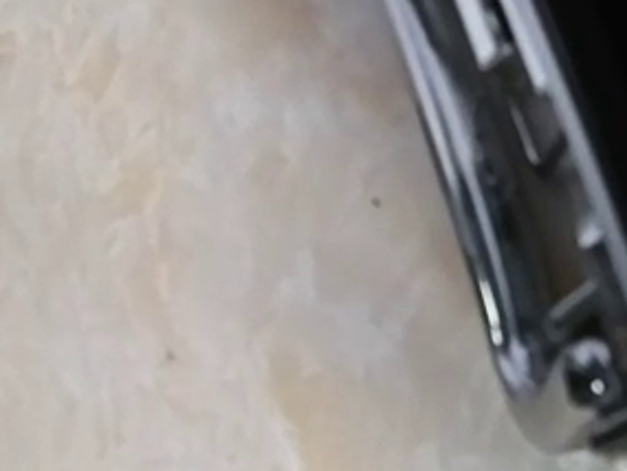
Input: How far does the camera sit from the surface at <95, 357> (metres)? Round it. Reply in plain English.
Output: The surface at <95, 357> is at a depth of 0.27 meters.
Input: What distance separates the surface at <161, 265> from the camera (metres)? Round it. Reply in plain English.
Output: The depth of the surface at <161, 265> is 0.25 meters.
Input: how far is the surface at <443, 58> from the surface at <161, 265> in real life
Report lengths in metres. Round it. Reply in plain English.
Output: The surface at <161, 265> and the surface at <443, 58> are 0.10 meters apart.
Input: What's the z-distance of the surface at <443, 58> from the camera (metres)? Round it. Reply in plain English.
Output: Seen from the camera, the surface at <443, 58> lies at a depth of 0.18 meters.
